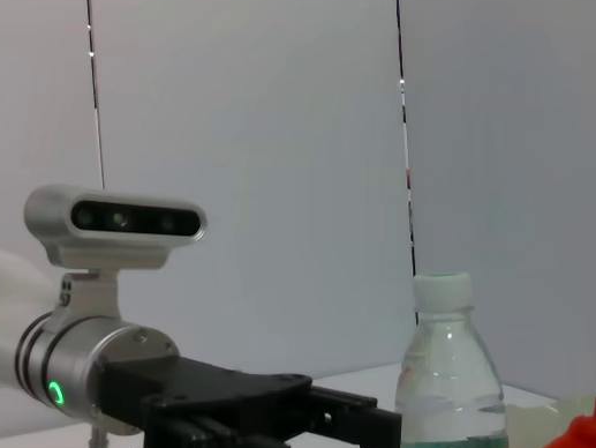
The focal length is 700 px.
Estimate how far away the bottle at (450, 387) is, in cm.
38.1
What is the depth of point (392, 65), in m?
0.979
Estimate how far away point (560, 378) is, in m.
0.752
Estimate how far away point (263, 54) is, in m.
0.896
